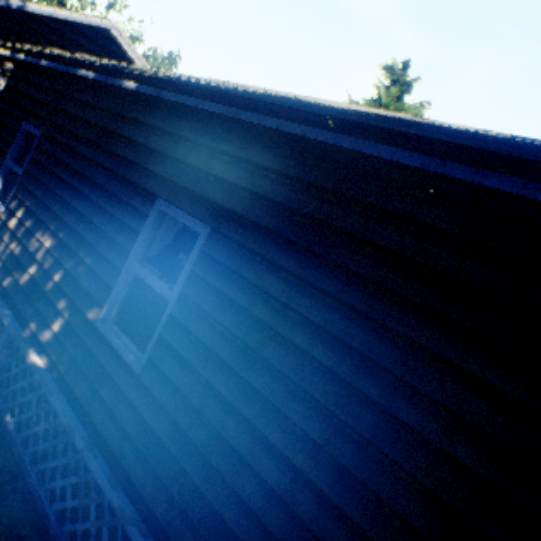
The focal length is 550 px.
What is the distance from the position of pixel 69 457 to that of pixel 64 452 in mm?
1418

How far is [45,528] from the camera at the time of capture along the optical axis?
5.72m

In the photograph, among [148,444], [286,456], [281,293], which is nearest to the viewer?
[286,456]

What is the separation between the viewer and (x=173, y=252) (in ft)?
49.4

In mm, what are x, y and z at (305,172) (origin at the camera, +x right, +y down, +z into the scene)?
(287, -843, 4679)

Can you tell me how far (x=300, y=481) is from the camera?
401cm

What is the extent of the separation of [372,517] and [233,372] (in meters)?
1.48

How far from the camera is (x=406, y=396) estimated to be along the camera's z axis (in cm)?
370

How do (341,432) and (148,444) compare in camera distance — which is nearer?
(341,432)

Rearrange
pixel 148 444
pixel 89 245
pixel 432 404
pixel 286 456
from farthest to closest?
pixel 89 245 → pixel 148 444 → pixel 286 456 → pixel 432 404

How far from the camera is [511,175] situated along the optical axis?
232 centimetres

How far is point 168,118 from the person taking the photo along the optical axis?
623 centimetres

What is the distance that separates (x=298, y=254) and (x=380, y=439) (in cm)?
148

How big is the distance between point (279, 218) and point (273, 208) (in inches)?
5.4

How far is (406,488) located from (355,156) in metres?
2.00

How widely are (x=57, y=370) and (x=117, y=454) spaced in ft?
5.19

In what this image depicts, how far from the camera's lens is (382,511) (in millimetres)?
3623

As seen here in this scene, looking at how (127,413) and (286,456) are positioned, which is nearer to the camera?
(286,456)

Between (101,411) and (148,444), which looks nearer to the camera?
(148,444)

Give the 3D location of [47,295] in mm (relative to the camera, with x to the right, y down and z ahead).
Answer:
(-2945, 334, 6959)

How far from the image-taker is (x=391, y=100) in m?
27.1

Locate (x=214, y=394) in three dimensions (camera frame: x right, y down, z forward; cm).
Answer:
(-48, 102, 469)

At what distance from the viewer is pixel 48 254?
285 inches
